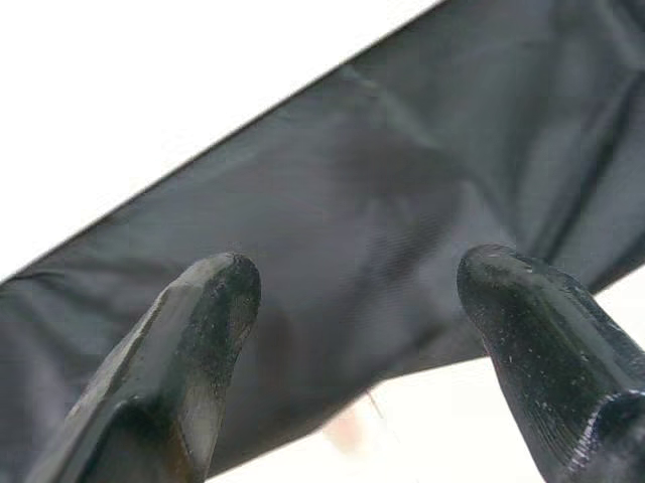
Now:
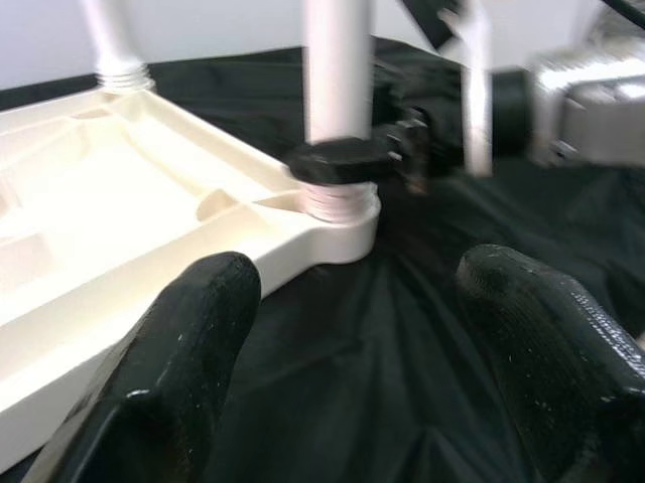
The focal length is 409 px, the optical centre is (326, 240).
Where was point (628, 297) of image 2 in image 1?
out of view
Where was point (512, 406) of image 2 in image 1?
on the gripper
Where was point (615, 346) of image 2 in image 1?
on the gripper
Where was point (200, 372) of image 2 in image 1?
on the gripper
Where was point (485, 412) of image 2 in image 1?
out of view
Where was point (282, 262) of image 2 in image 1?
out of view
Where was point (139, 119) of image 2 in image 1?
out of view
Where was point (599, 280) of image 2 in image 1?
out of view
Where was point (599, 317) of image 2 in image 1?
on the gripper
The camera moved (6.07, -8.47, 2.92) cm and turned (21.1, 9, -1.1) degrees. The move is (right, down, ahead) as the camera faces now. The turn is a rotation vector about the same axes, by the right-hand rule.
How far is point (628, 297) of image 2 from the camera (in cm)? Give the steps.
Match in image 1: out of view, so can't triangulate
Depth by eye ≈ 24.2 cm
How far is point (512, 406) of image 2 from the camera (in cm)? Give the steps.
Match in image 1: it moves with the camera, so can't triangulate
Depth by eye ≈ 7.8 cm
